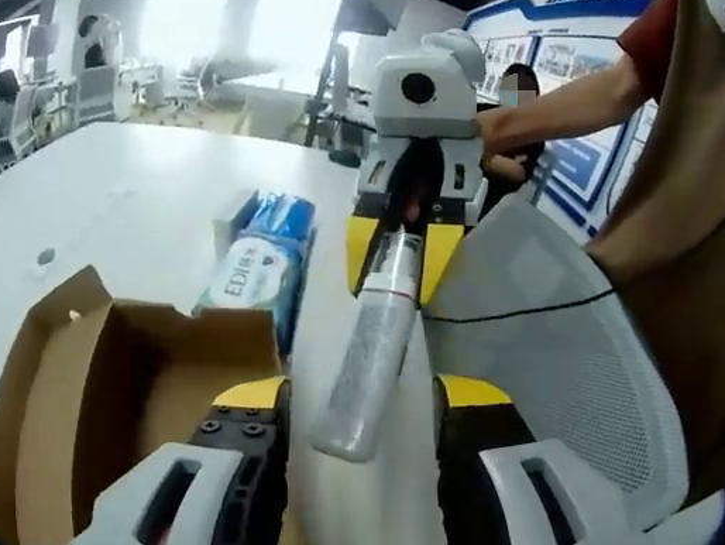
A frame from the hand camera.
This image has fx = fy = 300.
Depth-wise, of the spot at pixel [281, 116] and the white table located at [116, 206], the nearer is the white table located at [116, 206].
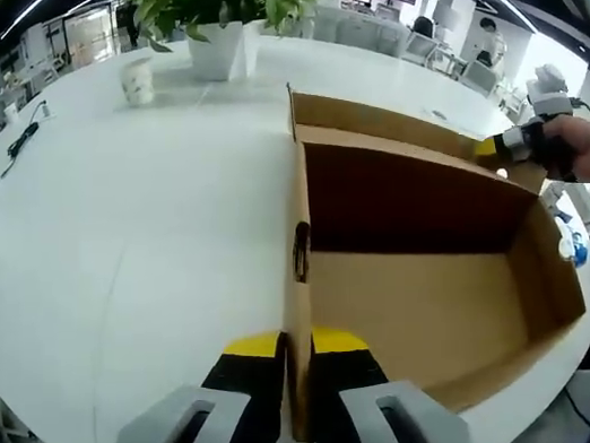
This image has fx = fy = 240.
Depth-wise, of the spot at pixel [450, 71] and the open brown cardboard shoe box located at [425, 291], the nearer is the open brown cardboard shoe box located at [425, 291].
